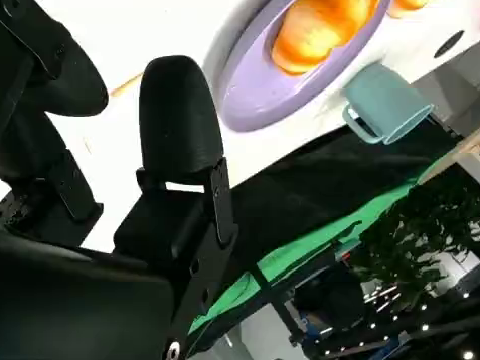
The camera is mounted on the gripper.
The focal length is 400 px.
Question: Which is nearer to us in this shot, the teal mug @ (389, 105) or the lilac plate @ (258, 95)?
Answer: The lilac plate

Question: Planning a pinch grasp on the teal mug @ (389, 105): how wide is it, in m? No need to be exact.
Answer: 0.11 meters

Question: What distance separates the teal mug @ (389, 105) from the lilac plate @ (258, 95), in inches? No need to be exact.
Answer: 9 inches

